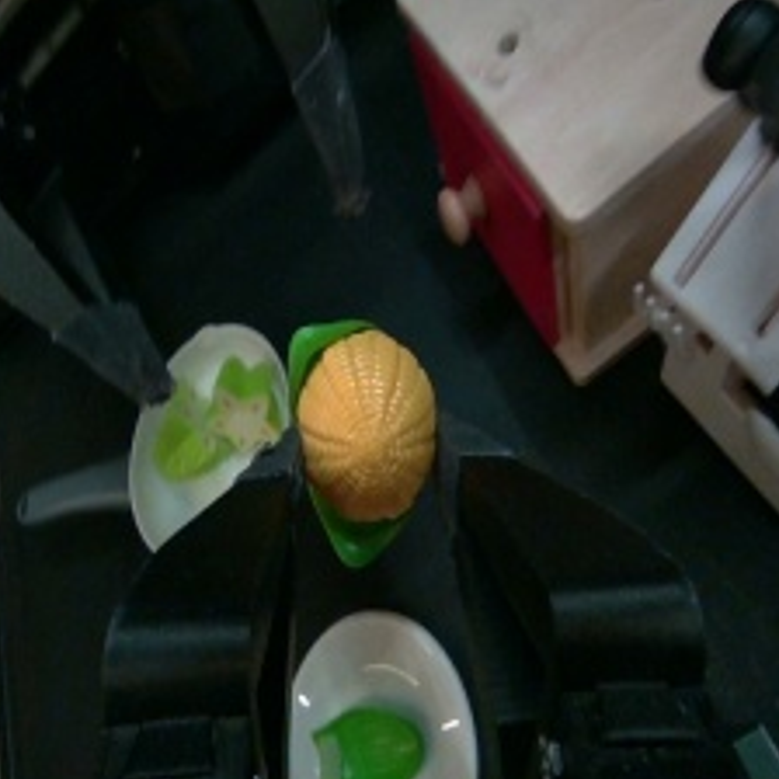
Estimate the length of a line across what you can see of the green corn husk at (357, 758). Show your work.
Actual size ≈ 4.5 cm
Edge pixels: (321, 758), (422, 758)
Size in pixels = 422 - 321 = 101 px
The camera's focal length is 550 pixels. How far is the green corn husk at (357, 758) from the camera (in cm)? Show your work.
Depth = focal length × actual size / size in pixels = 550 × 4.5 / 101 = 24.5 cm
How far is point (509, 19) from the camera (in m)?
0.216
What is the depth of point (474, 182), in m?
0.251
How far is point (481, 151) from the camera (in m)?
0.223
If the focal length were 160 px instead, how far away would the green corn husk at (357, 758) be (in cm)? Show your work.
Depth = focal length × actual size / size in pixels = 160 × 4.5 / 101 = 7.1 cm
